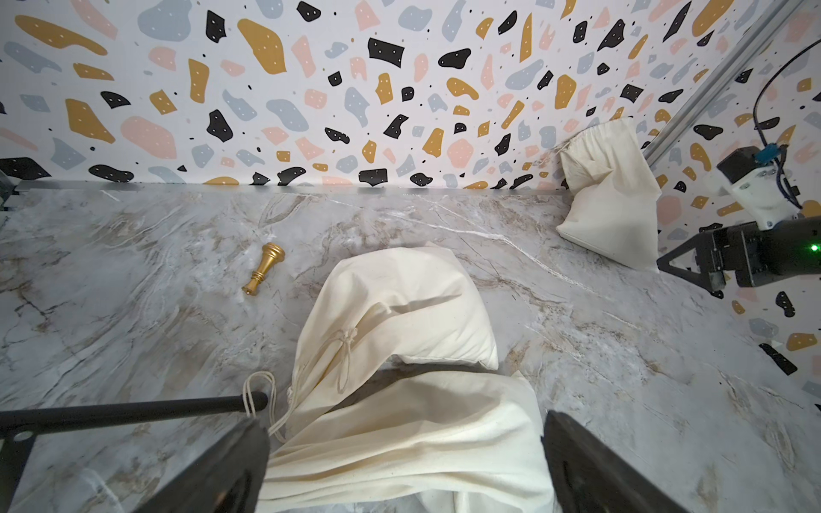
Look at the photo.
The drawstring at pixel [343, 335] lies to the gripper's left.
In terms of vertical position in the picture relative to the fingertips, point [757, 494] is further down.
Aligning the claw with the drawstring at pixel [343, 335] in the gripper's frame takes 0.060 m to the left and 0.093 m down.
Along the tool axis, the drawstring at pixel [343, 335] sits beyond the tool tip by 0.157 m.
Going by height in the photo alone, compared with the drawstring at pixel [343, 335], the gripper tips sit lower.
